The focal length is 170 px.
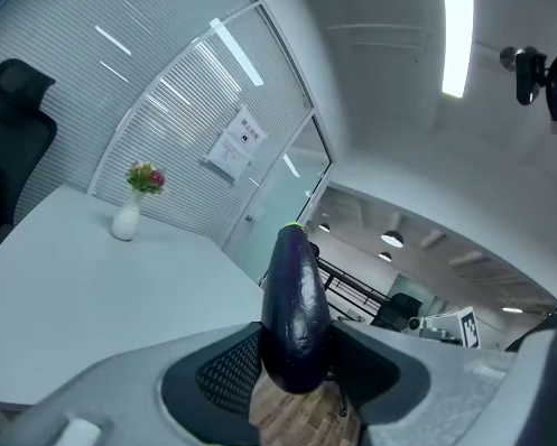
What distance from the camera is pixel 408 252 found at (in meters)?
4.886

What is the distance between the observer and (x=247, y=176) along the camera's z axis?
1.447 meters

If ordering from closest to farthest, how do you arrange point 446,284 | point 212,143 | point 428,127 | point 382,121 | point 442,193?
point 212,143
point 442,193
point 428,127
point 382,121
point 446,284

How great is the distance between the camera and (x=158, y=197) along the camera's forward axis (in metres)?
0.996

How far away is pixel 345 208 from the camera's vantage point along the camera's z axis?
561.4 centimetres

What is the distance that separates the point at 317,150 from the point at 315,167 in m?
0.231

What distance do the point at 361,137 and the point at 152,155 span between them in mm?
2845

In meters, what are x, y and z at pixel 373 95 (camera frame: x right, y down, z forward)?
(1.394, -2.027, 2.069)

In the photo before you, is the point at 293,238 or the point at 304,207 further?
the point at 304,207

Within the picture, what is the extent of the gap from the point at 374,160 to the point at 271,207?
169.7 centimetres

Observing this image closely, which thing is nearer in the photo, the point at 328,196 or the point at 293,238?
the point at 293,238

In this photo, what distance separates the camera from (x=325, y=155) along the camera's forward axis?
7.493 feet

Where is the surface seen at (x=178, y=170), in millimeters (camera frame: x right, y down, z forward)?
(-652, -346, 1035)

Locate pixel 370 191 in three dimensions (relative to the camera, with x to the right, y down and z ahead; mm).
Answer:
(1233, -458, 2084)

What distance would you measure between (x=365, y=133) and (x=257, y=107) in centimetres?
213.3

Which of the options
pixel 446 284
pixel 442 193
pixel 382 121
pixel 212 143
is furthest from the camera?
pixel 446 284

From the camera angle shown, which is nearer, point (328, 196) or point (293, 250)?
point (293, 250)

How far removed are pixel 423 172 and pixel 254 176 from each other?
86.24 inches

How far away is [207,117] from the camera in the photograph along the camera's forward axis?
101.9cm

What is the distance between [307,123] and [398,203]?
1474mm

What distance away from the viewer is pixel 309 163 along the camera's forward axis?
2.139 m

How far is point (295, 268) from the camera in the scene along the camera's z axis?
118 mm

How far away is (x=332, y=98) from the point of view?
1.735m
